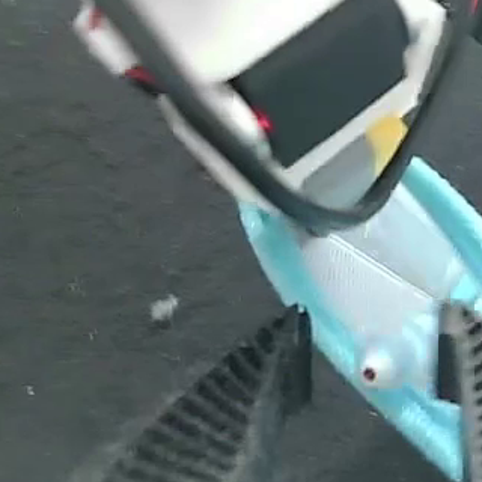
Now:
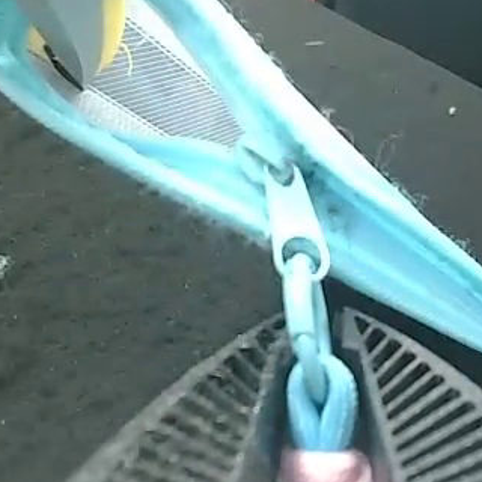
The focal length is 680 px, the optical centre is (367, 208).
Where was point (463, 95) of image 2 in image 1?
out of view
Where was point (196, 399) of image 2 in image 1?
on the gripper
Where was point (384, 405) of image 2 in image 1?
on the gripper
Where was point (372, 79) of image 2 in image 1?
out of view
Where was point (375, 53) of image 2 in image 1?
out of view
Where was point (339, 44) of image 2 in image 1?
out of view
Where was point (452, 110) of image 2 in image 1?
out of view
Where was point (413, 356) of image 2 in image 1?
on the gripper
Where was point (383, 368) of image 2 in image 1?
on the gripper
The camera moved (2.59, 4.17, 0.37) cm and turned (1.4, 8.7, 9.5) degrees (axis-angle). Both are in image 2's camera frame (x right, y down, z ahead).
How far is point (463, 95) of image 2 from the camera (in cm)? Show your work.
In image 1: out of view, so can't triangulate
Depth ≈ 45.9 cm
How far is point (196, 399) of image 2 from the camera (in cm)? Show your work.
In image 1: it moves with the camera, so can't triangulate
Depth ≈ 10.4 cm
